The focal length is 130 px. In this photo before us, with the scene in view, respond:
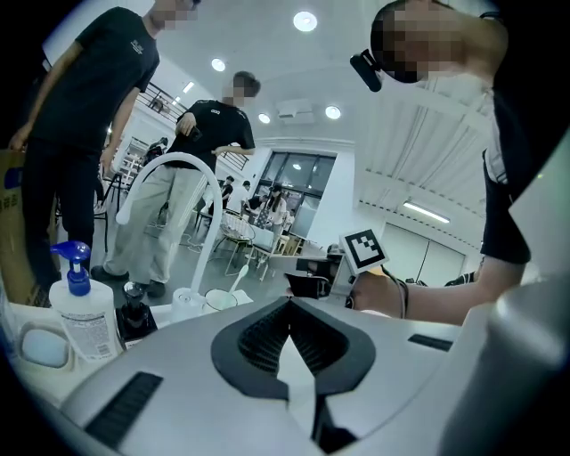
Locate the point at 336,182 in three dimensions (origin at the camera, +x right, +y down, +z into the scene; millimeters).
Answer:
(1798, -1704, 4553)

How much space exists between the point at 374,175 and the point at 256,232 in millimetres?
2622

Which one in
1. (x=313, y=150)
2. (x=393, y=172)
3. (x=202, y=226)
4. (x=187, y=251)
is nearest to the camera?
(x=187, y=251)

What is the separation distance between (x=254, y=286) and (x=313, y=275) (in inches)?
60.46

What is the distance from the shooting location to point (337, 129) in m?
4.155

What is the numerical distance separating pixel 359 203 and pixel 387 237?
144.4 cm

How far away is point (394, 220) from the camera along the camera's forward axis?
11.859ft

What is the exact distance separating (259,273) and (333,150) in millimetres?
5292

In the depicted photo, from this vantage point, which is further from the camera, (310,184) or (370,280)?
(310,184)

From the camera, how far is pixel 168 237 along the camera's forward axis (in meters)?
0.717

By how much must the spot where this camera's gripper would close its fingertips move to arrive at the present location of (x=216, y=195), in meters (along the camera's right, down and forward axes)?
(-0.129, -0.112, 0.104)

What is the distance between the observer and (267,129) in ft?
17.895

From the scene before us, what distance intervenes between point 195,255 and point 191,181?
1282 mm

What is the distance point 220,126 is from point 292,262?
1.064 meters

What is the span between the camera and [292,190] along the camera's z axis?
544.3 cm

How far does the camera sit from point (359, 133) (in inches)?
57.78

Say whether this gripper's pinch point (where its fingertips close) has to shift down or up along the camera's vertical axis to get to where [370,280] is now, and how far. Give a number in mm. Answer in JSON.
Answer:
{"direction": "down", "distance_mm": 28}

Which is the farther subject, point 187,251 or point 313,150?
point 313,150

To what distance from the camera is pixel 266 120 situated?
4.830 meters

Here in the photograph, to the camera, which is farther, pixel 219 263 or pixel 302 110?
pixel 302 110

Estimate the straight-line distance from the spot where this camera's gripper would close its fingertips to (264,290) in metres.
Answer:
1.614

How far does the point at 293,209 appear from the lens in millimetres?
5284

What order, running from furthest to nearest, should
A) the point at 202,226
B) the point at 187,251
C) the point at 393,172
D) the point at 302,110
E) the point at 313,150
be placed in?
the point at 313,150 > the point at 302,110 > the point at 202,226 > the point at 393,172 > the point at 187,251

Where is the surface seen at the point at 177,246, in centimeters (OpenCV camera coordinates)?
(-80.2, 12.7, 82.9)

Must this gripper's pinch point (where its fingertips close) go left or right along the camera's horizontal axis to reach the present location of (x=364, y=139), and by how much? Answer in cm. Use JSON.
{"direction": "right", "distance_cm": 109.2}

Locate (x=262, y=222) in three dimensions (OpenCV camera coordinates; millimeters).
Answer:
(-355, -101, 1946)

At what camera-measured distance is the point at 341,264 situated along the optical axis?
0.185 meters
